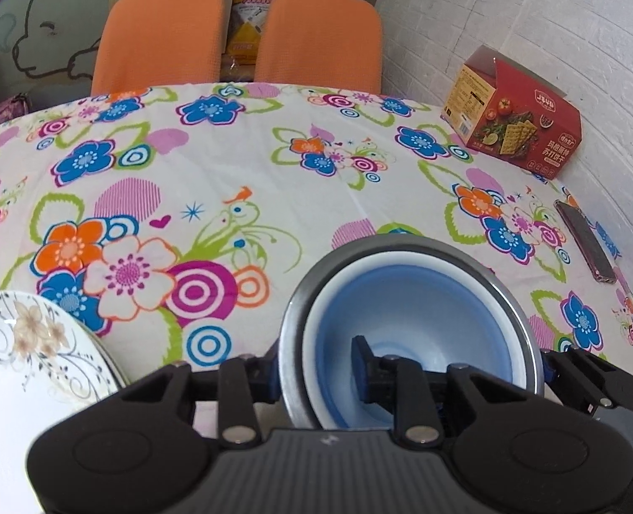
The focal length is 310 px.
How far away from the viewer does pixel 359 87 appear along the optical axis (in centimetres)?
82.1

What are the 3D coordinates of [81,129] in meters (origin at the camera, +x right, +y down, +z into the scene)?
(-0.288, -0.158, 0.277)

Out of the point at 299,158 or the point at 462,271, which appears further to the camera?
the point at 299,158

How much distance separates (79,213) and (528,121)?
581 mm

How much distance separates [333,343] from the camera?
139 millimetres

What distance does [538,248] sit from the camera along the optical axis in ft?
1.00

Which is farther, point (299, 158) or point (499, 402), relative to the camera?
point (299, 158)

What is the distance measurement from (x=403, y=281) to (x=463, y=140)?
39.0cm

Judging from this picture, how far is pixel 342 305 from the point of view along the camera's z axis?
0.14m

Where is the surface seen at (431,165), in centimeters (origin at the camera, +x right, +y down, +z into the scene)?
(14.0, -11.4, 35.5)

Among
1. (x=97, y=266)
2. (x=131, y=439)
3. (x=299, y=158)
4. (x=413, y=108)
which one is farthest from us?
(x=413, y=108)

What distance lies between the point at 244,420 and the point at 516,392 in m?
0.07

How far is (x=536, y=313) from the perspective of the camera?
0.24m

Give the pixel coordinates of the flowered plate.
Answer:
(42,354)

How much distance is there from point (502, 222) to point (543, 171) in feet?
0.85

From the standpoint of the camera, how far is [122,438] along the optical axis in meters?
0.05

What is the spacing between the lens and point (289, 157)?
30.1 cm

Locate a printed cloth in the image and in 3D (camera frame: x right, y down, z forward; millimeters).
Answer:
(281, 170), at (-33, -82, 285)

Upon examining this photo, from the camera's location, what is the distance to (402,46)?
886 mm
